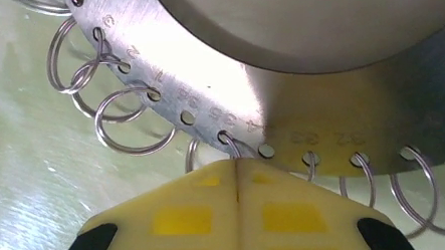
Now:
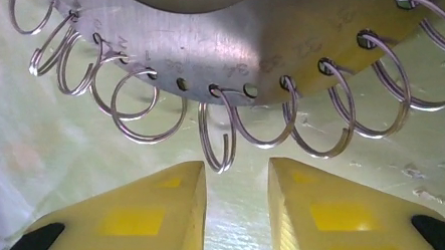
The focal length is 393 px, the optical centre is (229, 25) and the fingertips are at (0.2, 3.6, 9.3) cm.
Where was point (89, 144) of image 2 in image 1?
[24, 125]
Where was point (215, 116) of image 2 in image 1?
[207, 155]
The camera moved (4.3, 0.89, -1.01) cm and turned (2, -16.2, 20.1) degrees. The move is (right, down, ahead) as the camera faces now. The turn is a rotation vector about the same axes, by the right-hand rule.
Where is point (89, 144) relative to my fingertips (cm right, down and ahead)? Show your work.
In image 1: (24, 125)
Lens distortion: small
Without the rotation = (24, 125) rotated by (-2, 16.2, -20.1) degrees = (191, 172)
Shift in x = 191 - 89 = 102 px
Pixels from centre = 191 - 229 = -38 px
Depth = (focal length × move right - pixels from centre × move ahead) / shift = (393 × 4.3 - (-38) × (-1.01)) / 102 = (1689.9 - 38.38) / 102 = 1651.52 / 102 = 16.2 cm
Right of the camera = (x - centre x) × depth / focal length = (89 - 229) × 16.2 / 393 = -5.8 cm
Down from the camera = (y - centre y) × depth / focal length = (144 - 25) × 16.2 / 393 = 4.9 cm
From the fingertips = (right, down, depth) - fingertips = (-5.8, 4.9, 16.2) - (0.2, 3.6, 9.3) = (-6.0, 1.3, 6.9) cm
Would closing now pinch that exact spot? no
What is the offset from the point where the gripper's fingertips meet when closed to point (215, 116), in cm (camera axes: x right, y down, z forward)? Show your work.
In image 1: (207, 155)
Lens distortion: small
Without the rotation = (207, 155) rotated by (-2, 16.2, -20.1) degrees = (370, 156)
Shift in x = 370 - 215 = 155 px
Pixels from centre = 370 - 229 = 141 px
Depth = (focal length × move right - pixels from centre × move ahead) / shift = (393 × 4.3 - 141 × (-1.01)) / 155 = (1689.9 - (-142.41)) / 155 = 1832.31 / 155 = 11.8 cm
Right of the camera = (x - centre x) × depth / focal length = (215 - 229) × 11.8 / 393 = -0.4 cm
Down from the camera = (y - centre y) × depth / focal length = (116 - 25) × 11.8 / 393 = 2.7 cm
From the fingertips = (right, down, depth) - fingertips = (-0.4, 2.7, 11.8) - (0.2, 3.6, 9.3) = (-0.6, -0.9, 2.5) cm
Would closing now pinch that exact spot? no
